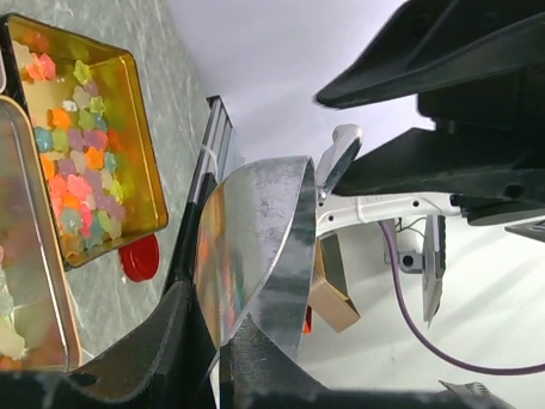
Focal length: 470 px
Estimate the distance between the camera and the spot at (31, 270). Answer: 11.5 inches
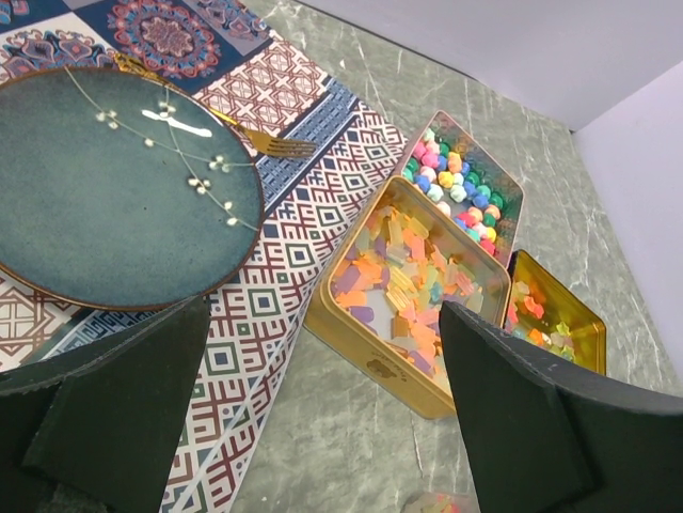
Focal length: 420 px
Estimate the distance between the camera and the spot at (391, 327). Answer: 16.1 inches
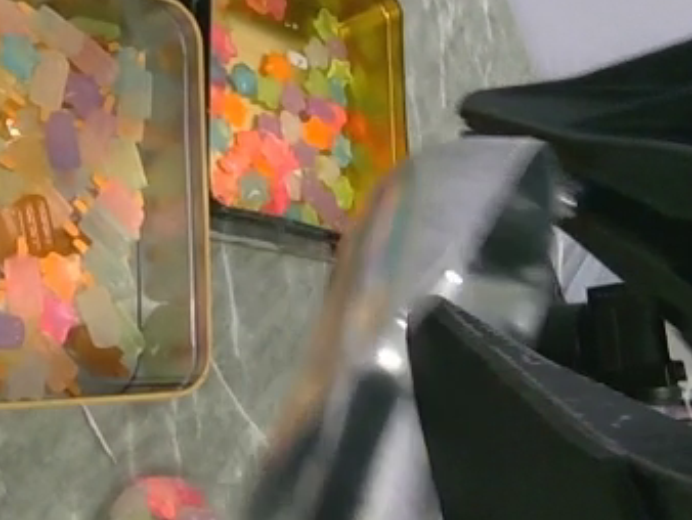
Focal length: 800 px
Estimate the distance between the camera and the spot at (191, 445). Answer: 16.2 inches
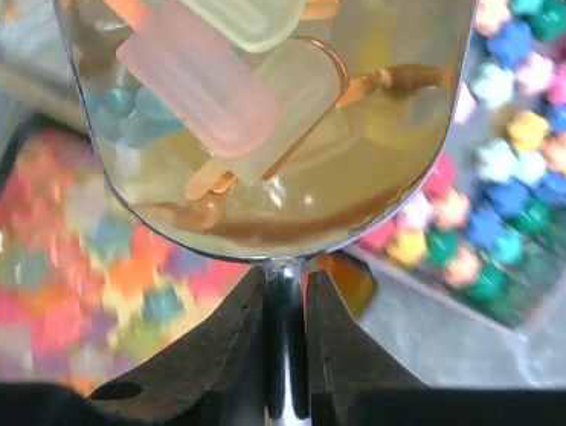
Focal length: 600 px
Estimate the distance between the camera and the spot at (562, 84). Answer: 12.6 inches
